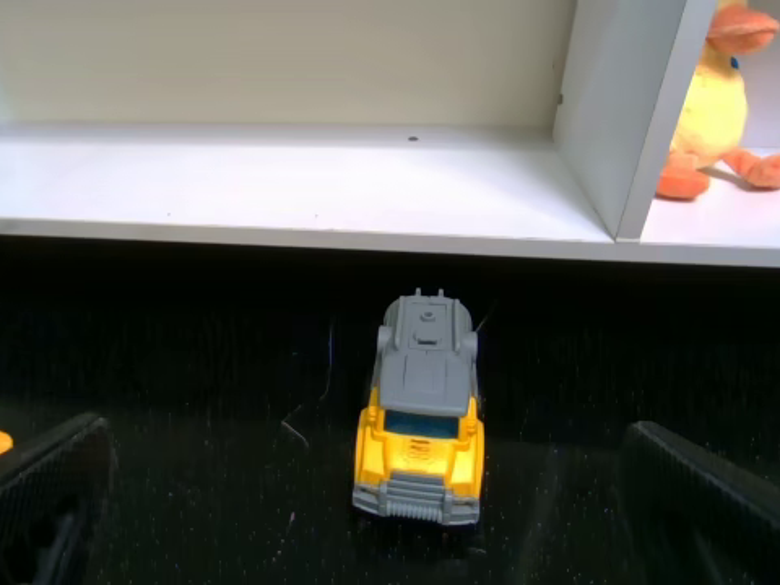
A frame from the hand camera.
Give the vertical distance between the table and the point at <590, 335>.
0.0cm.
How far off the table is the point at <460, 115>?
10.5cm.
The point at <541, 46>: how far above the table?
15.9cm.
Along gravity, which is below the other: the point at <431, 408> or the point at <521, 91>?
The point at <431, 408>.
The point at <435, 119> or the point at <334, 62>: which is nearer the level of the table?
The point at <435, 119>.
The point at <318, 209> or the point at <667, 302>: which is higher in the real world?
The point at <318, 209>.
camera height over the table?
23.4cm.
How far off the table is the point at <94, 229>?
9.0cm.
